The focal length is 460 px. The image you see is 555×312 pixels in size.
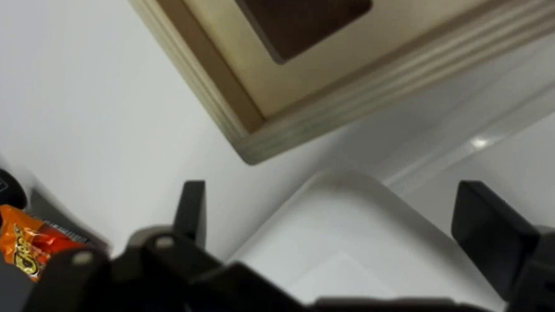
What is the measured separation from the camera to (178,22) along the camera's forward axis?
0.467ft

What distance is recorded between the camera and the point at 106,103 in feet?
1.273

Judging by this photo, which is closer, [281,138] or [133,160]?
[281,138]

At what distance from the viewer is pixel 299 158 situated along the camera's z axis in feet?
1.077

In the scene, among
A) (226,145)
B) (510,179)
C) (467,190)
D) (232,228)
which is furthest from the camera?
(232,228)

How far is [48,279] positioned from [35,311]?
1.0 centimetres

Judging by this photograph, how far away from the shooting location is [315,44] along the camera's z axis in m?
0.136

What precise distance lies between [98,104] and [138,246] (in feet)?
1.010

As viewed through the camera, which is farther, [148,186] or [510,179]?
[148,186]

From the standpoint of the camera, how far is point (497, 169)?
26.8cm

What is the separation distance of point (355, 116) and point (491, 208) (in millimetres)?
49

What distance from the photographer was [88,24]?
348 millimetres

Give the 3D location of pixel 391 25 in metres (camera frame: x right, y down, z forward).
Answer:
(0.030, -0.034, 0.123)

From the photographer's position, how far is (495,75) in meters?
0.243

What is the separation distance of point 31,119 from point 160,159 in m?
0.166

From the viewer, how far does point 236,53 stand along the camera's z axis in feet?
0.488

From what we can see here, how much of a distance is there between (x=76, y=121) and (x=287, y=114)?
1.110ft

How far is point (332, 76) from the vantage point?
13.8 cm

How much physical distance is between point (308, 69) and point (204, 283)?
0.075 metres

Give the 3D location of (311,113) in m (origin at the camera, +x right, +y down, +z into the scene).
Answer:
(0.010, -0.013, 0.136)

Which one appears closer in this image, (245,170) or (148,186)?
(245,170)

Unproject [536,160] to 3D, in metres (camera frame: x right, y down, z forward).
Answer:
(0.137, 0.002, 0.257)

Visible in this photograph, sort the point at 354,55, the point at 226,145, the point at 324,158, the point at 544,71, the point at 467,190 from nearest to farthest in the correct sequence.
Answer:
1. the point at 354,55
2. the point at 467,190
3. the point at 544,71
4. the point at 324,158
5. the point at 226,145
